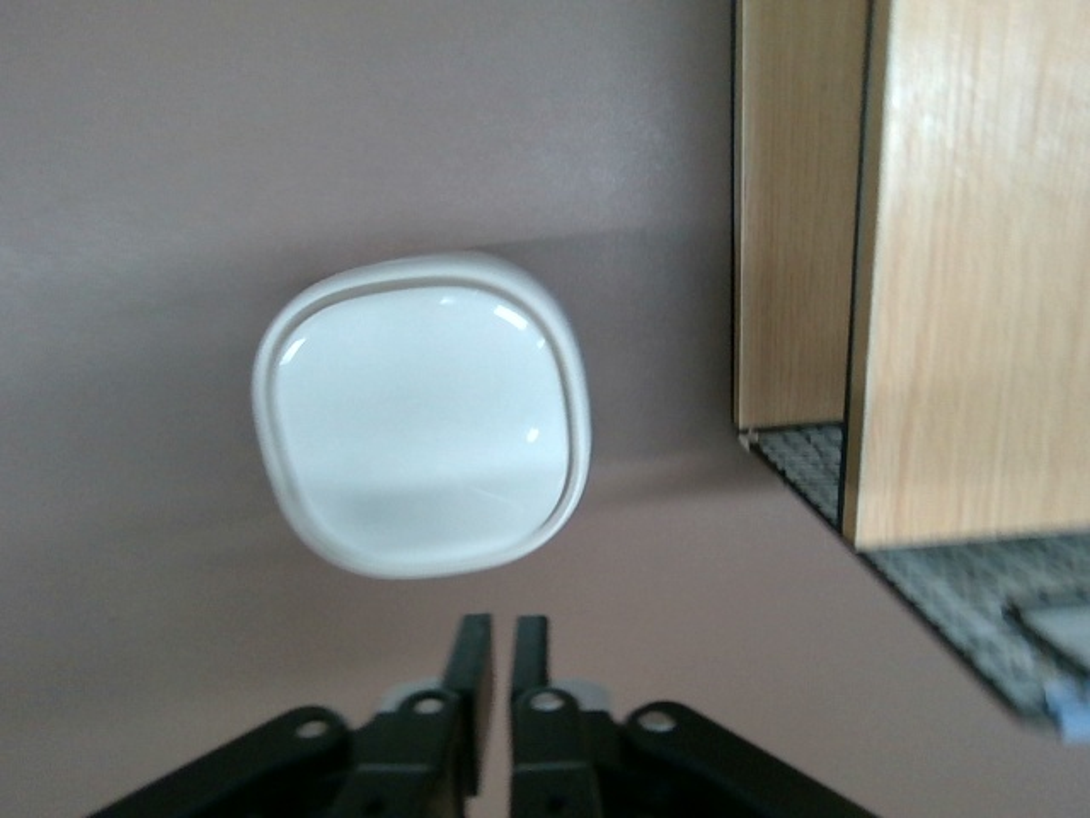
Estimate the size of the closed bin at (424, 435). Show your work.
Actual span ~ 13.3 cm
Edges: (262, 450), (586, 385)
Span in pixels = sqrt((586 - 262)**2 + (450 - 385)**2) = 330 px
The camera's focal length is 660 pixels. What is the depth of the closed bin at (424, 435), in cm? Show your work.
Distance = focal length * actual span / span in pixels = 660 * 13.3 / 330 = 26.6 cm
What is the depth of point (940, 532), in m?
0.24
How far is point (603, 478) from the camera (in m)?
0.42
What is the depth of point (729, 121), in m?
0.37
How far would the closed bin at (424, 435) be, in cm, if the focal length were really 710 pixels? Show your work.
Distance = focal length * actual span / span in pixels = 710 * 13.3 / 330 = 28.6 cm
